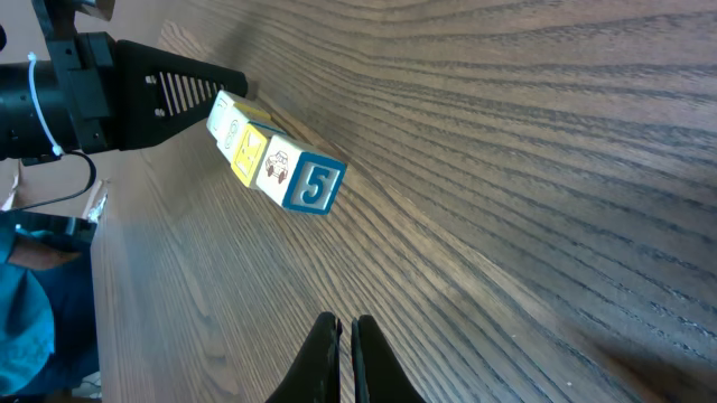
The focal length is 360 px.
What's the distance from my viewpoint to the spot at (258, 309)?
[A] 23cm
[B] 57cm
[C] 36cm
A
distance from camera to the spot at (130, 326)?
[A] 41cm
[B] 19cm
A
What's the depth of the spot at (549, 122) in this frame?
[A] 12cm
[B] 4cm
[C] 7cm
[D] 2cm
A
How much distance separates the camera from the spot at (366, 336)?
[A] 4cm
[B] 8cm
B
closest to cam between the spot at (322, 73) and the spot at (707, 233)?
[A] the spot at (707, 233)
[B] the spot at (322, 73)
A
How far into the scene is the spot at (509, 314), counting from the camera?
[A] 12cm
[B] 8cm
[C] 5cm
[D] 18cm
A
